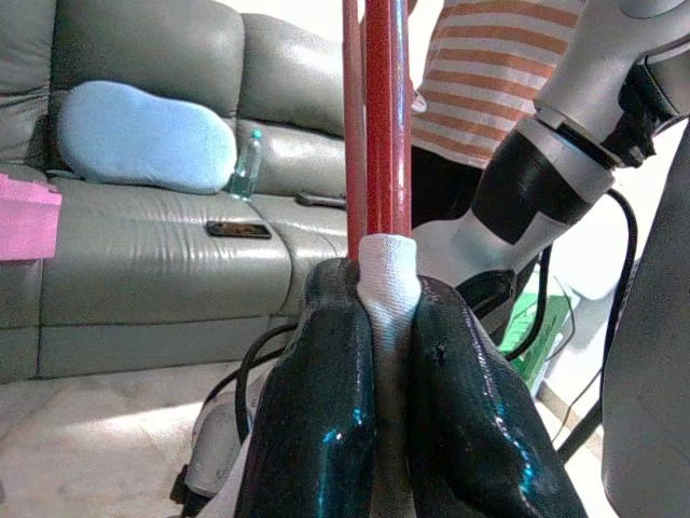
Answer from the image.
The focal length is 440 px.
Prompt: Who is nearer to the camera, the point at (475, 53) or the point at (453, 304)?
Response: The point at (453, 304)

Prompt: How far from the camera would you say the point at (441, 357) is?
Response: 6.4 cm

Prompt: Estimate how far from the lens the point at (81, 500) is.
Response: 87.3 cm

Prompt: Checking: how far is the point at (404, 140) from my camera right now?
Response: 8.8 cm

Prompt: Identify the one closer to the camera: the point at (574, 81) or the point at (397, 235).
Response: The point at (397, 235)

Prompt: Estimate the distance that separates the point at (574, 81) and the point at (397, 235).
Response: 21.8 cm

